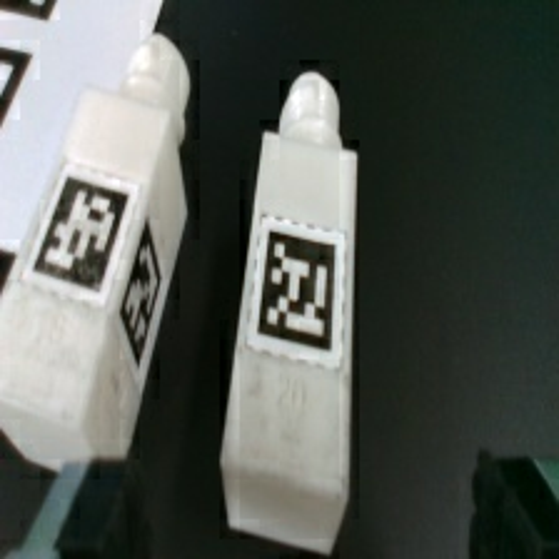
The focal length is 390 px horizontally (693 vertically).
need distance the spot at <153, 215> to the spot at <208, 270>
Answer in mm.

28 mm

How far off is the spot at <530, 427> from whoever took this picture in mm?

129 mm

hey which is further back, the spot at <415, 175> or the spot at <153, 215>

the spot at <415, 175>

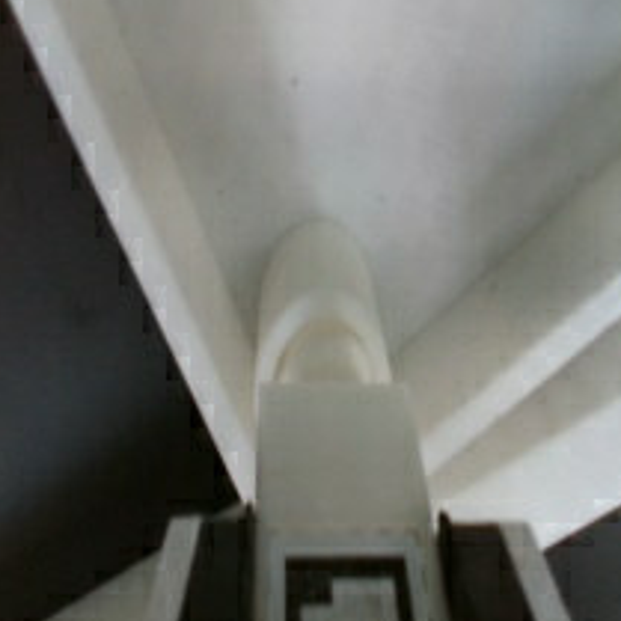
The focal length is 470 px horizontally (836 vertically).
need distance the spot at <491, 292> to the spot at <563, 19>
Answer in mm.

43 mm

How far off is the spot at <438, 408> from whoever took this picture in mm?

126 mm

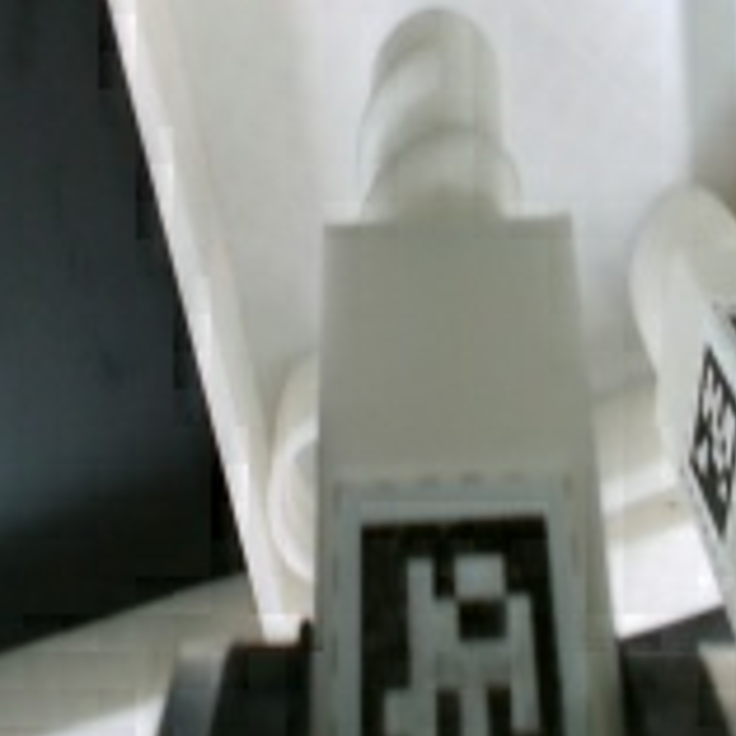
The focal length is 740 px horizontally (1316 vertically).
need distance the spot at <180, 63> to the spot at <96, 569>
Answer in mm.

104 mm

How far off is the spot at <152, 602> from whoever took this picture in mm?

257 mm

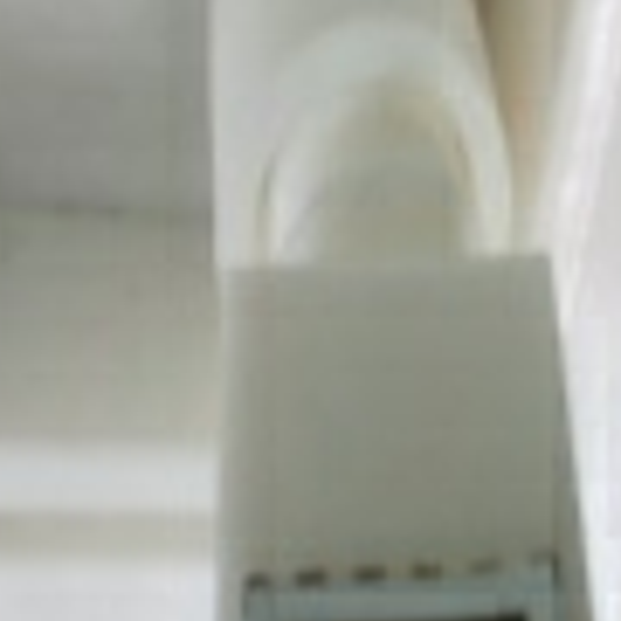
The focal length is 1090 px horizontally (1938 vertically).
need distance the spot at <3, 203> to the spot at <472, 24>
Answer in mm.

65 mm

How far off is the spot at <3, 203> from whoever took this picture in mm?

147 mm

